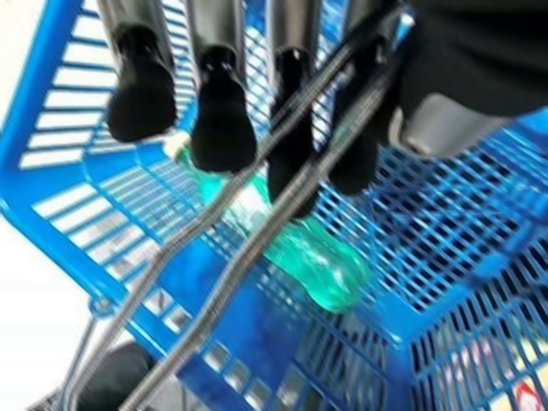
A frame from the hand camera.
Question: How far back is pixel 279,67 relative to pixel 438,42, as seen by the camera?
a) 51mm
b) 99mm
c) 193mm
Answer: a

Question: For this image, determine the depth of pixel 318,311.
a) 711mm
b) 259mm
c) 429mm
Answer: c

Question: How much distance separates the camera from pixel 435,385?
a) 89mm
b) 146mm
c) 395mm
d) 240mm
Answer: c

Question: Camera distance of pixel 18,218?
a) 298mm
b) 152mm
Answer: a

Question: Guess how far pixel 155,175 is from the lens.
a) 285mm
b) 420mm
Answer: b

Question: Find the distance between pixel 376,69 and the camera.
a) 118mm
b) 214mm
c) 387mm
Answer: a

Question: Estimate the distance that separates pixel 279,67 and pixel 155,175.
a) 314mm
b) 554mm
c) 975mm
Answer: a

